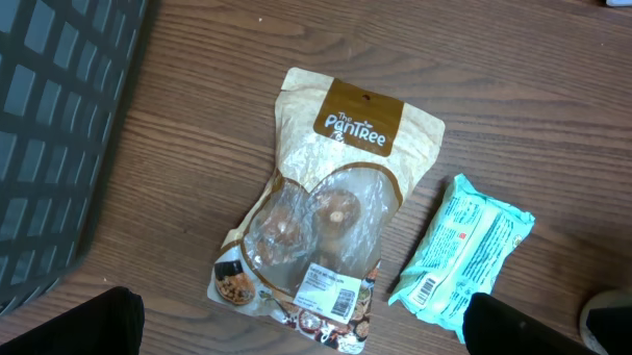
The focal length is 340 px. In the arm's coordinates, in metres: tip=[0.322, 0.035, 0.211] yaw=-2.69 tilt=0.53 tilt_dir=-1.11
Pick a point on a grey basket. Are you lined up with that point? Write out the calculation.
Grey basket: at (52, 55)
Going straight down, the gripper lands at: (299, 245)
Gap right in the image ≈ -0.142 m
Gap up in the image ≈ 0.115 m
Image right, in the arm's axes = (cos(yaw), sin(yaw)) = (cos(-2.69), sin(-2.69)) = (-0.900, -0.436)
Image up, in the arm's axes = (-sin(yaw), cos(yaw)) = (0.436, -0.900)
Move = gap right × image right + gap up × image up = -0.142 × (-0.900, -0.436) + 0.115 × (0.436, -0.900) = (0.178, -0.042) m
Goal = tip + move = (0.322, 0.035) + (0.178, -0.042) = (0.500, -0.007) m
Length of the move = √(0.178² + (-0.042)²) = 0.183 m
Lined up (within 0.02 m)? 0.183 ≥ 0.02, so no
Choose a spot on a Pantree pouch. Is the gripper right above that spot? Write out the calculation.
Pantree pouch: at (357, 141)
Going straight down, the gripper lands at: (299, 245)
Gap right in the image ≈ 0.047 m
Gap up in the image ≈ 0.087 m
Image right, in the arm's axes = (cos(yaw), sin(yaw)) = (cos(-2.69), sin(-2.69)) = (-0.900, -0.436)
Image up, in the arm's axes = (-sin(yaw), cos(yaw)) = (0.436, -0.900)
Move = gap right × image right + gap up × image up = 0.047 × (-0.900, -0.436) + 0.087 × (0.436, -0.900) = (-0.004, -0.099) m
Goal = tip + move = (0.322, 0.035) + (-0.004, -0.099) = (0.318, -0.064) m
Length of the move = √((-0.004)² + (-0.099)²) = 0.099 m
Lined up (within 0.02 m)? 0.099 ≥ 0.02, so no
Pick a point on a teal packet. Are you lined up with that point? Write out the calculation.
Teal packet: at (480, 227)
Going straight down, the gripper lands at: (299, 245)
Gap right in the image ≈ 0.151 m
Gap up in the image ≈ 0.016 m
Image right, in the arm's axes = (cos(yaw), sin(yaw)) = (cos(-2.69), sin(-2.69)) = (-0.900, -0.436)
Image up, in the arm's axes = (-sin(yaw), cos(yaw)) = (0.436, -0.900)
Move = gap right × image right + gap up × image up = 0.151 × (-0.900, -0.436) + 0.016 × (0.436, -0.900) = (-0.129, -0.080) m
Goal = tip + move = (0.322, 0.035) + (-0.129, -0.080) = (0.193, -0.045) m
Length of the move = √((-0.129)² + (-0.080)²) = 0.152 m
Lined up (within 0.02 m)? 0.152 ≥ 0.02, so no
